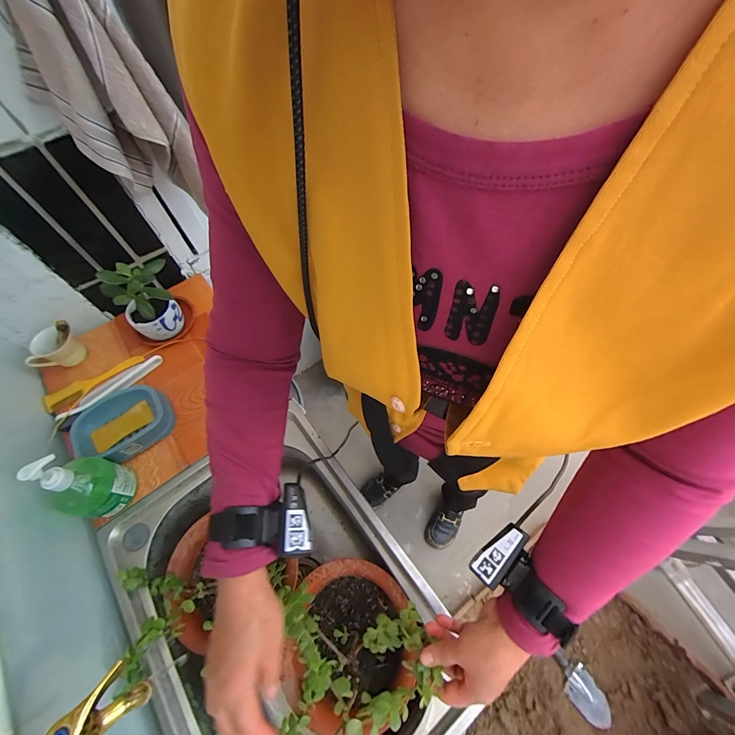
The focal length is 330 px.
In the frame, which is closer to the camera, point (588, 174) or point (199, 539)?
point (588, 174)

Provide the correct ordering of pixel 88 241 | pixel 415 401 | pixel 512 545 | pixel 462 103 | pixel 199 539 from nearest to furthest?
pixel 462 103
pixel 415 401
pixel 512 545
pixel 199 539
pixel 88 241

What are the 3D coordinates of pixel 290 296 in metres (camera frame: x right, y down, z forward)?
(-0.063, -0.058, 0.275)

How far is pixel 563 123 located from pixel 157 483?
0.708 m

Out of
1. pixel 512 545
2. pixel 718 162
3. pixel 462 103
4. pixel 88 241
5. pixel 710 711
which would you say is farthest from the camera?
pixel 710 711

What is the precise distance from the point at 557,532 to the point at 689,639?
1326 millimetres

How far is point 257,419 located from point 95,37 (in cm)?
53.8

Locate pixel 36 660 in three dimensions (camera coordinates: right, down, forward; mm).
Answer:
(-409, 362, 411)

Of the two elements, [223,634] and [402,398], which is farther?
[223,634]

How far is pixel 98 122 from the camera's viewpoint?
1.586 feet

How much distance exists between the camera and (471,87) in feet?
0.445

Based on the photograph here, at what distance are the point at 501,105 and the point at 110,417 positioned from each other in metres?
0.754

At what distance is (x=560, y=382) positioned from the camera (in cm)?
19.1

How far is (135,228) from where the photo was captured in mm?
739

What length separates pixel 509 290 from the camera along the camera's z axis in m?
0.176

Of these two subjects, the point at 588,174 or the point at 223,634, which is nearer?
the point at 588,174

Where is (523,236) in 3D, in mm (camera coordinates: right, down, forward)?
(74, -62, 158)

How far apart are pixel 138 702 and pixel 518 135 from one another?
54.9 cm

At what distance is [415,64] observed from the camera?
13.7 centimetres

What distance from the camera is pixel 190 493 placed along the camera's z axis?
1.974ft

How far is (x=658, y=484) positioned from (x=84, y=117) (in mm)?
797

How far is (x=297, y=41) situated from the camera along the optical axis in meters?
0.139

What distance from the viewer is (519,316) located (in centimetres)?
18.2
